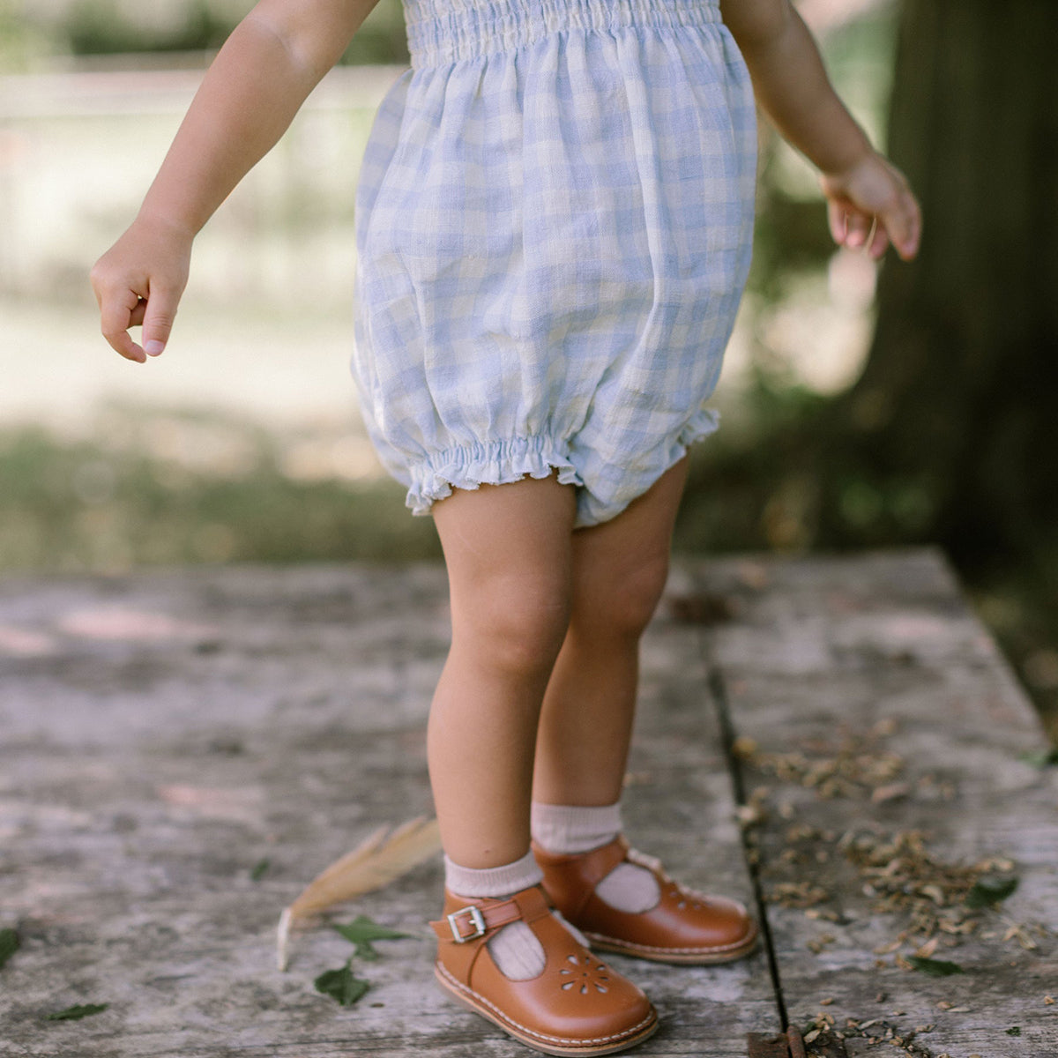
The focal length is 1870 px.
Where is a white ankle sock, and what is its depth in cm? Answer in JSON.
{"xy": [517, 935], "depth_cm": 105.5}
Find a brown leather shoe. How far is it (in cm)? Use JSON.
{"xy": [546, 998], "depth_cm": 103.4}
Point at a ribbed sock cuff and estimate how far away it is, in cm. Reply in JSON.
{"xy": [492, 877], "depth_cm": 105.5}
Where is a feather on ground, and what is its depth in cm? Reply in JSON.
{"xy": [361, 873], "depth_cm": 117.0}
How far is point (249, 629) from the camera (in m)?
1.557
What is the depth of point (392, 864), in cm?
117.9
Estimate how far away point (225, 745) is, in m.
1.352
